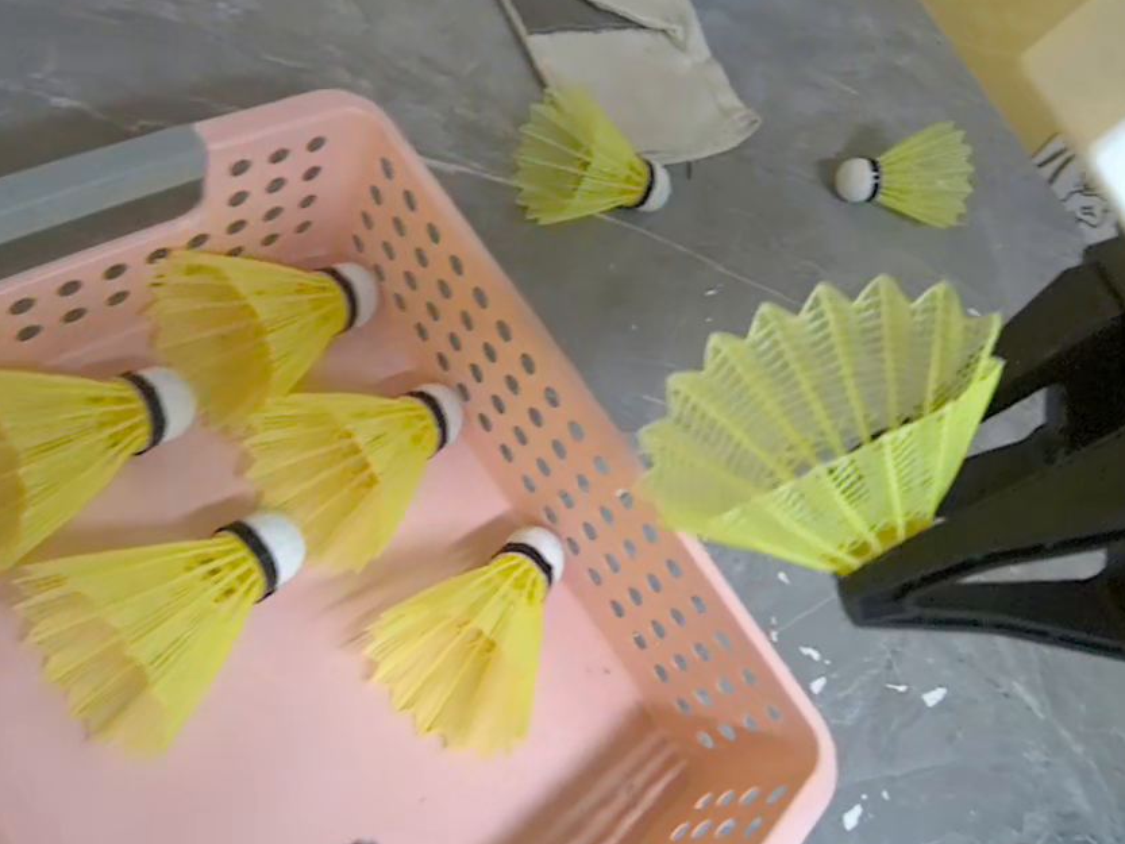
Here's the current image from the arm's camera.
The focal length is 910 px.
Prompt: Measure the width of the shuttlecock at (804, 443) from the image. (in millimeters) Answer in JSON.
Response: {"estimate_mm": 56}

